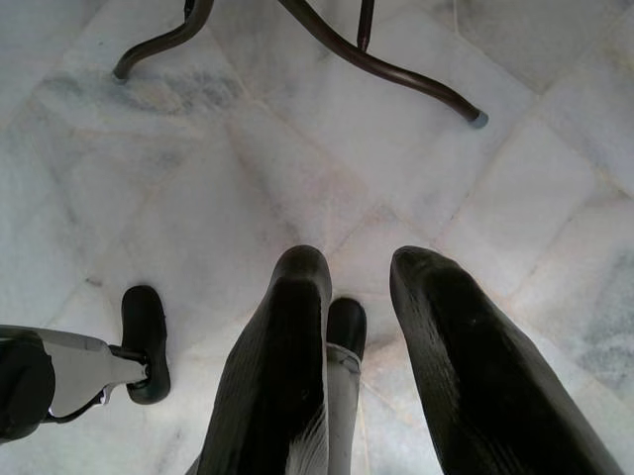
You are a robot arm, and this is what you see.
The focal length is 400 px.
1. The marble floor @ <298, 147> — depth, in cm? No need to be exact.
68 cm.
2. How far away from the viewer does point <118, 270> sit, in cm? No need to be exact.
70 cm.
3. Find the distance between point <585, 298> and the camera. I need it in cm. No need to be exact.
62 cm.
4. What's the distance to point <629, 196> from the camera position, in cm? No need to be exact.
63 cm.
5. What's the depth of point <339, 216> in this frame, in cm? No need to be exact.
67 cm.
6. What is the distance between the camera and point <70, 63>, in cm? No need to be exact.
76 cm.
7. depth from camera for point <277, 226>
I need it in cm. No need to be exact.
68 cm.
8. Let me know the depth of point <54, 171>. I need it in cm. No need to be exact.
74 cm.
